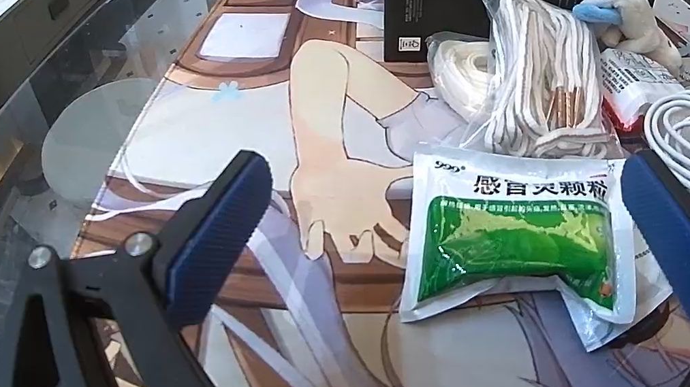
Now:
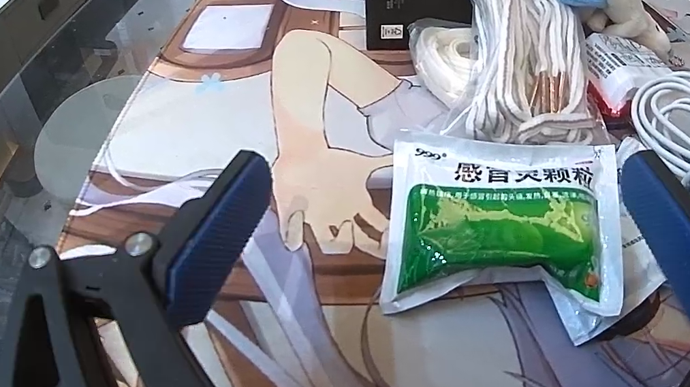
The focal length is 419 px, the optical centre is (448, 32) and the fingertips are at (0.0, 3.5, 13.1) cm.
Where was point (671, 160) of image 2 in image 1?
[683, 174]
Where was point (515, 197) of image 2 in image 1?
[532, 209]
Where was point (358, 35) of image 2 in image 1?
[375, 46]
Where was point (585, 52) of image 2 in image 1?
[599, 68]
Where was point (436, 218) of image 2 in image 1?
[456, 230]
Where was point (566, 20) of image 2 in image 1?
[581, 36]
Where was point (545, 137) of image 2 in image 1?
[561, 151]
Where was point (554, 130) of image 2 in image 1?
[569, 144]
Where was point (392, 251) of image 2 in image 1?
[412, 262]
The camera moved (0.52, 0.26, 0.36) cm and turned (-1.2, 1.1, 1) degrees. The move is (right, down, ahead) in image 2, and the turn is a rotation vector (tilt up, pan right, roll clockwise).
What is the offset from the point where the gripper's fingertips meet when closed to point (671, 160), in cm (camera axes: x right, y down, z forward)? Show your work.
In image 1: (683, 174)
Lens distortion: too large to triangulate
Estimated depth ≈ 14.6 cm
Right of the camera ≈ 9.0 cm
Down from the camera ≈ 5.2 cm
Offset = (right, down, depth) - fingertips = (9.0, 5.2, 14.6) - (0.0, 3.5, 13.1) = (9.0, 1.7, 1.5) cm
If I closed now, would that point be between the fingertips? no
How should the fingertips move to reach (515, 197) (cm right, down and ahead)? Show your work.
In image 1: (532, 209)
Lens distortion: too large to triangulate
Estimated depth ≈ 12.8 cm
Right of the camera ≈ 2.2 cm
Down from the camera ≈ 5.4 cm
Offset = (right, down, depth) - fingertips = (2.2, 5.4, 12.8) - (0.0, 3.5, 13.1) = (2.2, 1.9, -0.3) cm
If I closed now, would that point be between the fingertips? maybe
